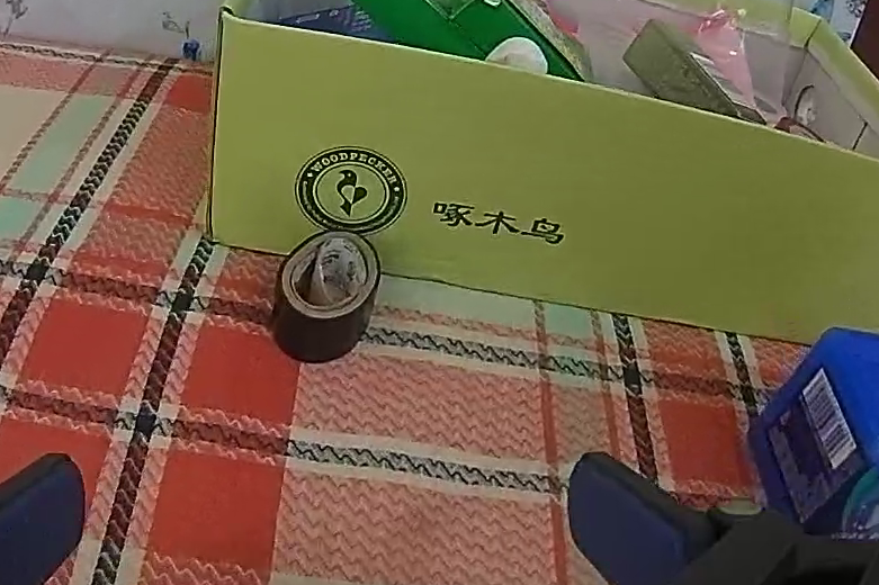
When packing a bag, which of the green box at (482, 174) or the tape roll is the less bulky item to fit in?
the tape roll
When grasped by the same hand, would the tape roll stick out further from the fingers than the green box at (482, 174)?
no
